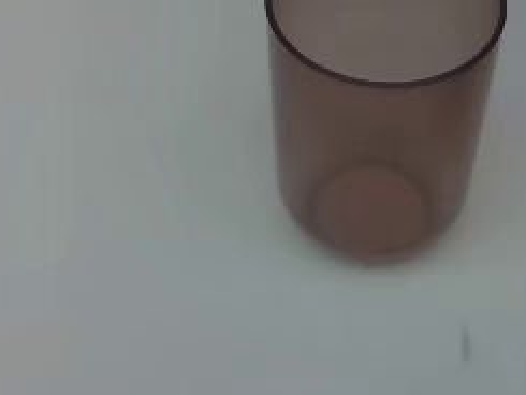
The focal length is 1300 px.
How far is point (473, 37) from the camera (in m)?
0.393
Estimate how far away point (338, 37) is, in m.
0.413
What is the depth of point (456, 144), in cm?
39.2
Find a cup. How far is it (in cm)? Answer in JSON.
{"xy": [385, 11], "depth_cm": 41.3}
